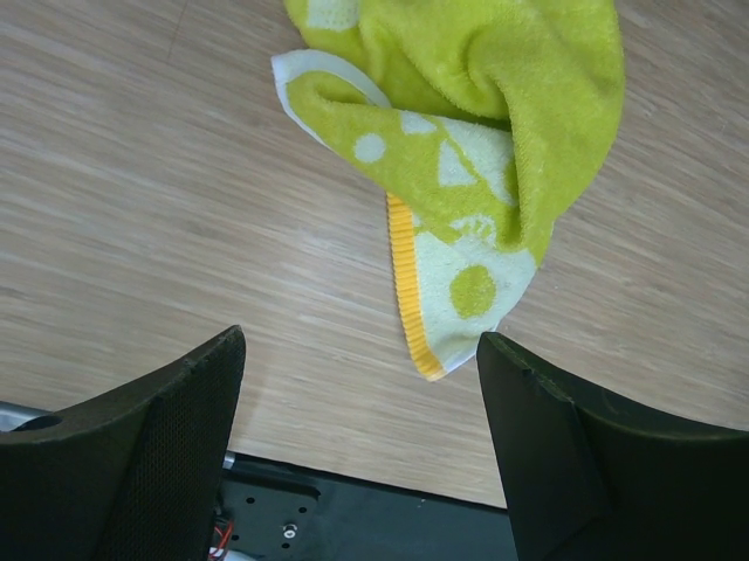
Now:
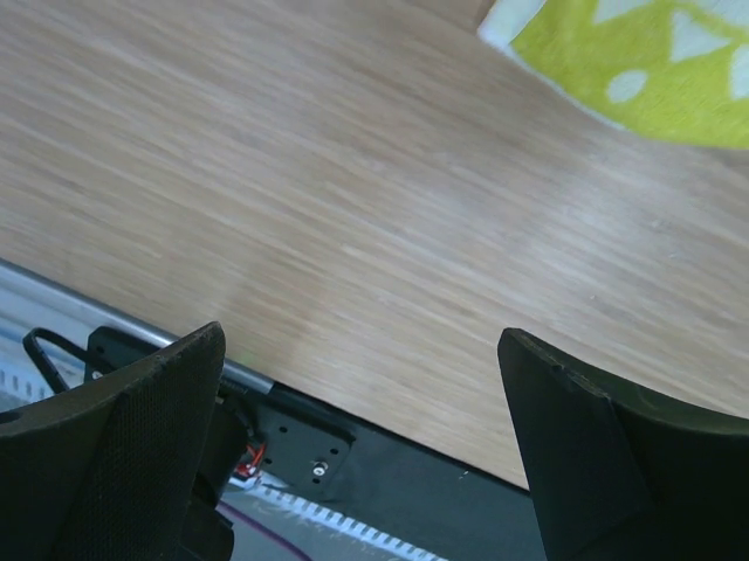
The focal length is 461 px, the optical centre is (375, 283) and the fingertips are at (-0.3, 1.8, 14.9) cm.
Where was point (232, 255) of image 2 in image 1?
[189, 338]
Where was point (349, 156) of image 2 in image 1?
[301, 238]
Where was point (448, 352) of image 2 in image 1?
[398, 393]
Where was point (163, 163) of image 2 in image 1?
[119, 260]
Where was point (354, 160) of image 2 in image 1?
[306, 242]
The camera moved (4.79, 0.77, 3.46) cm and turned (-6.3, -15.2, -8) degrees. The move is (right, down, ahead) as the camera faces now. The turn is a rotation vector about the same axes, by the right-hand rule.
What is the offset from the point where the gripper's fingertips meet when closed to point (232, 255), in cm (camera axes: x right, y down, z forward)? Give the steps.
Same point in image 1: (189, 338)
Lens distortion: small
Without the rotation = (189, 338) rotated by (6.3, 15.2, 8) degrees = (319, 269)
Parallax in x = 319 - 232 = 87 px
Pixels from centre = 319 - 375 = -56 px
Depth = (focal length * move right - pixels from centre * move ahead) / parallax = (461 * 4.79 - (-56) * 3.46) / 87 = (2208.19 - (-193.76)) / 87 = 2401.95 / 87 = 27.6 cm
Right of the camera = (x - centre x) * depth / focal length = (232 - 375) * 27.6 / 461 = -8.6 cm
Down from the camera = (y - centre y) * depth / focal length = (255 - 283) * 27.6 / 461 = -1.7 cm
From the fingertips = (right, down, depth) - fingertips = (-8.6, -1.7, 27.6) - (-0.3, 1.8, 14.9) = (-8.3, -3.5, 12.7) cm
If I closed now, would that point be between the fingertips? no
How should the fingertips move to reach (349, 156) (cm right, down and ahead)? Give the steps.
Same point in image 1: (301, 238)
Lens distortion: small
Without the rotation = (301, 238) rotated by (6.3, 15.2, 8) degrees = (434, 185)
Parallax in x = 434 - 349 = 85 px
Pixels from centre = 434 - 375 = 59 px
Depth = (focal length * move right - pixels from centre * move ahead) / parallax = (461 * 4.79 - 59 * 3.46) / 85 = (2208.19 - 204.14) / 85 = 2004.05 / 85 = 23.6 cm
Right of the camera = (x - centre x) * depth / focal length = (349 - 375) * 23.6 / 461 = -1.3 cm
Down from the camera = (y - centre y) * depth / focal length = (156 - 283) * 23.6 / 461 = -6.5 cm
From the fingertips = (right, down, depth) - fingertips = (-1.3, -6.5, 23.6) - (-0.3, 1.8, 14.9) = (-1.0, -8.3, 8.7) cm
If I closed now, would that point be between the fingertips? no
